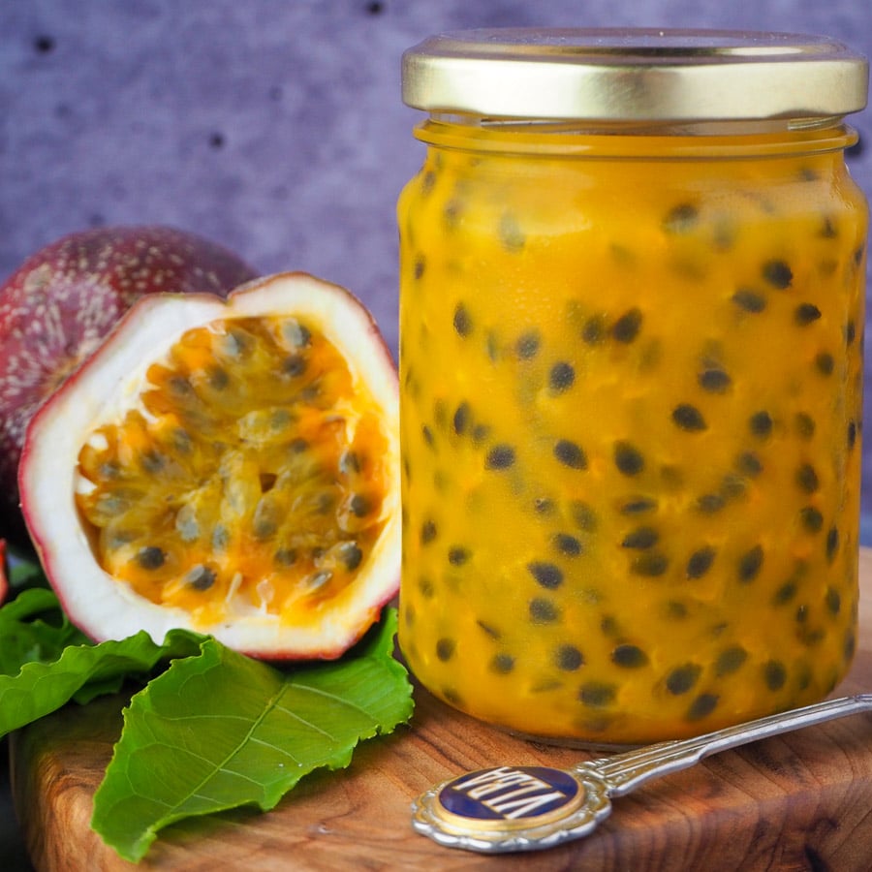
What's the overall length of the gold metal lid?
6.3 centimeters
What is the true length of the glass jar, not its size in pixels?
10.1 centimeters
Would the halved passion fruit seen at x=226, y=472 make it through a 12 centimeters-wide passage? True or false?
true
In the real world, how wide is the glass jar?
6.4 centimeters
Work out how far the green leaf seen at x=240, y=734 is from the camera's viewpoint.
33.7 centimeters
